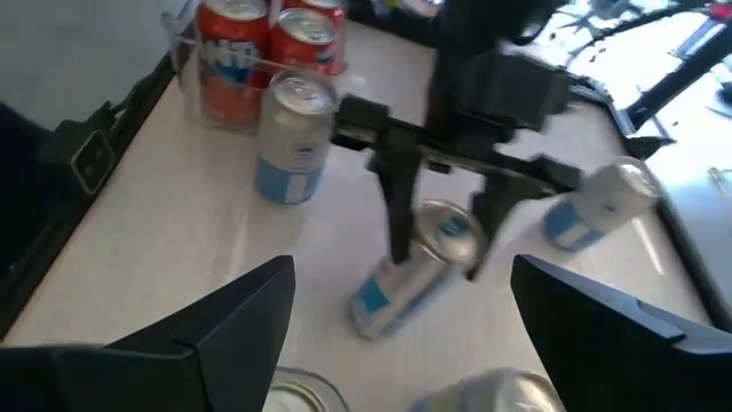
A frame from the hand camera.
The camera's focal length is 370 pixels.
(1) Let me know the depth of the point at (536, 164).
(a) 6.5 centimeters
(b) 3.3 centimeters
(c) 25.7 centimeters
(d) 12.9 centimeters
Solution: c
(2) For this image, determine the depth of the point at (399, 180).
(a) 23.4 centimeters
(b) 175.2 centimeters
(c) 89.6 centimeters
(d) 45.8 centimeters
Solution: a
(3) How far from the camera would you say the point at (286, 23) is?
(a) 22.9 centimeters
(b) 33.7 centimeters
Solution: b
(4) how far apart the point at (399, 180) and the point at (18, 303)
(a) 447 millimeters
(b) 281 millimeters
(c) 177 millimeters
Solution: b
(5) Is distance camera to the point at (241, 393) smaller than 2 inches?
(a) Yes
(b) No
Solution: b
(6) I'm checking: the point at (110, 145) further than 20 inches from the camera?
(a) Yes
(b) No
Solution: b
